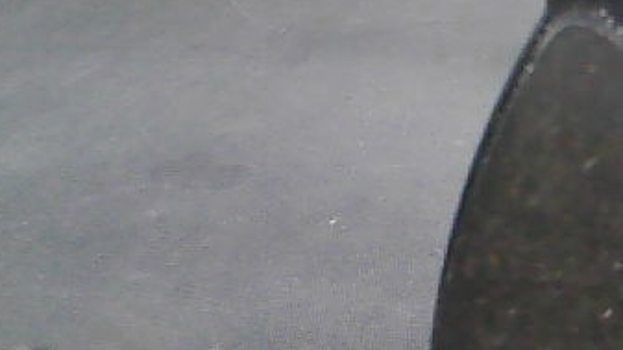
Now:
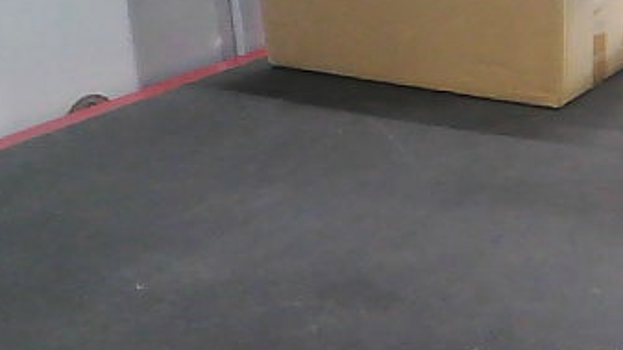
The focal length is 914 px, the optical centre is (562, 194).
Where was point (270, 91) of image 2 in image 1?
out of view
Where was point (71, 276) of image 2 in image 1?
out of view
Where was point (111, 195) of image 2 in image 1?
out of view
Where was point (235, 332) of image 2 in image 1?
[64, 227]
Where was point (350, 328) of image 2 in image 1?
[194, 210]
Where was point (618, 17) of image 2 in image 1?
out of view
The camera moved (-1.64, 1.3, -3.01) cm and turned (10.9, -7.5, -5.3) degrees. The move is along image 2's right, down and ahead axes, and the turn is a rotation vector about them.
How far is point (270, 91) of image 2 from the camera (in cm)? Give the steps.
Match in image 1: out of view, so can't triangulate
Depth by eye ≈ 117.4 cm
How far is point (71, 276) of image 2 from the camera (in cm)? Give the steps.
Match in image 1: out of view, so can't triangulate
Depth by eye ≈ 71.7 cm
